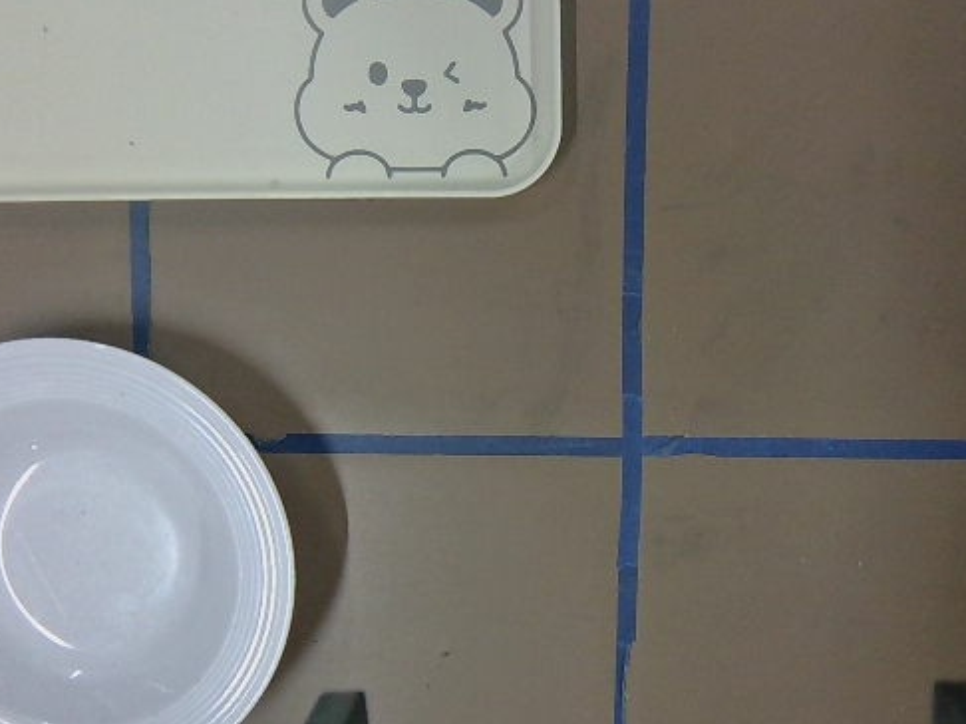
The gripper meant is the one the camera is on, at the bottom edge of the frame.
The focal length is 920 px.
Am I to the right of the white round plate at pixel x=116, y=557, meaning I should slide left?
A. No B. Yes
B
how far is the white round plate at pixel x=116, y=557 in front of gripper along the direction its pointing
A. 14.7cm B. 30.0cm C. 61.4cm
B
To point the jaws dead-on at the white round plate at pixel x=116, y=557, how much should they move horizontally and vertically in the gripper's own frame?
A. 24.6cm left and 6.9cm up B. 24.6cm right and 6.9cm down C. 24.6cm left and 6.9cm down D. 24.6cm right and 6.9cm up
C
